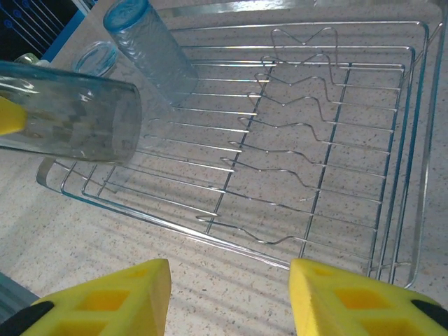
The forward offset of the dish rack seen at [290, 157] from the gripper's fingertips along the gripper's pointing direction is 26.5 centimetres.
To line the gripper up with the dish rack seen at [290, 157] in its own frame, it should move 8.3 centimetres to the right and 7.3 centimetres down.
